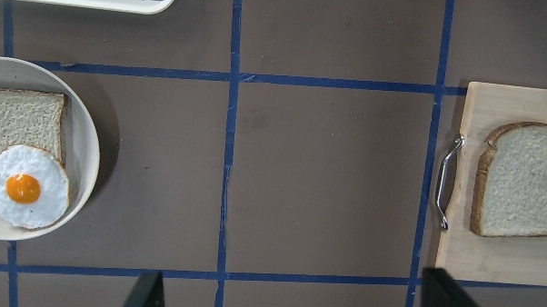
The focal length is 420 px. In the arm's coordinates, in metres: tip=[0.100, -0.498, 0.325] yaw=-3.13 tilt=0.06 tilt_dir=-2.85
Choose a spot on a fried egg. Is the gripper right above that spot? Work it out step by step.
Fried egg: pixel (24, 184)
Where the gripper would land: (253, 149)
Offset right in the picture ≈ -0.245 m
Offset up in the picture ≈ -0.025 m
Picture right, in the arm's axes = (cos(yaw), sin(yaw)) = (cos(-3.13), sin(-3.13)) = (-1.000, -0.012)
Picture up, in the arm's axes = (-sin(yaw), cos(yaw)) = (0.012, -1.000)
Move = offset right × picture right + offset up × picture up = -0.245 × (-1.000, -0.012) + (-0.025) × (0.012, -1.000) = (0.245, 0.028) m
Goal = tip + move = (0.100, -0.498) + (0.245, 0.028) = (0.345, -0.470) m
Distance to move = √(0.245² + 0.028²) = 0.247 m
Lined up (within 0.02 m)? 0.247 ≥ 0.02, so no
